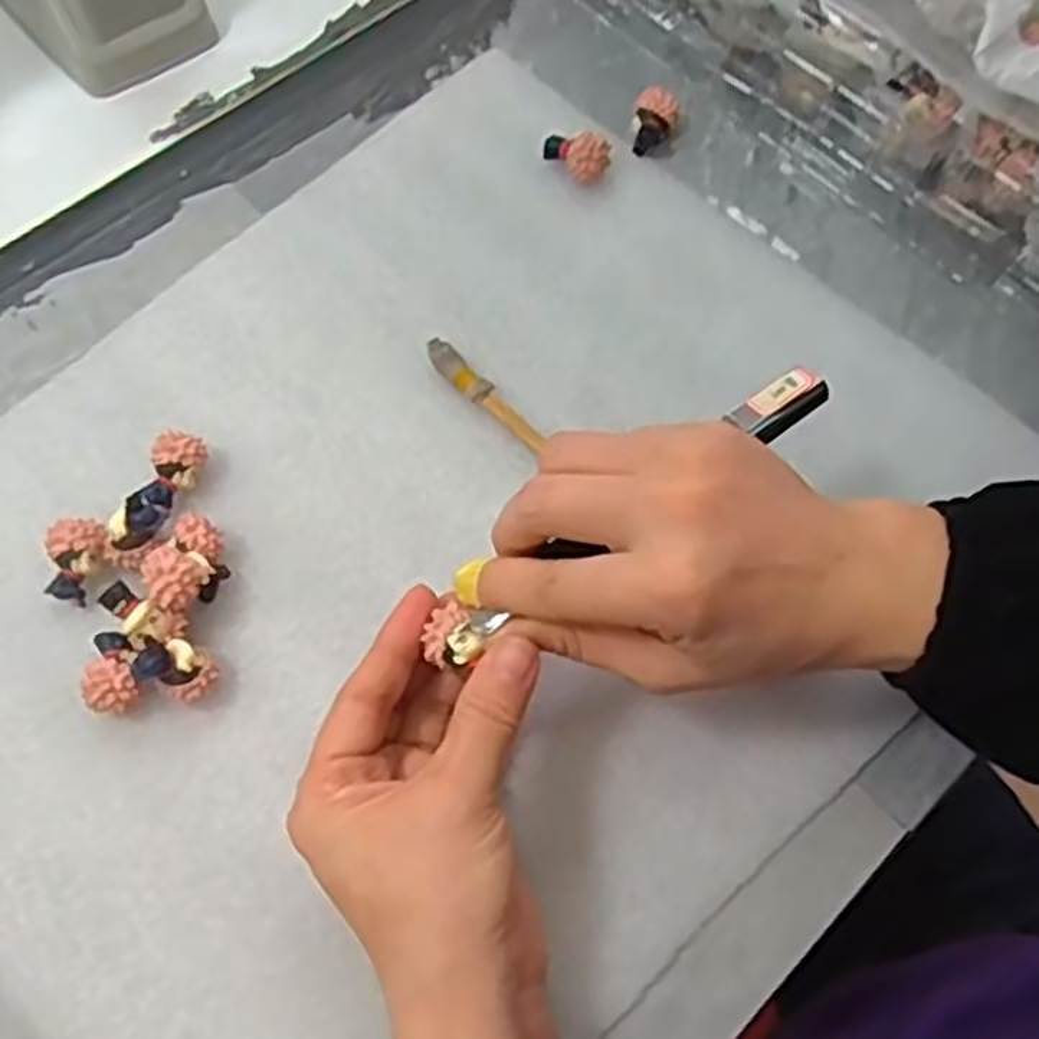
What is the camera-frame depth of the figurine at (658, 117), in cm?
45.5
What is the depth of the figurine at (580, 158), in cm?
44.3
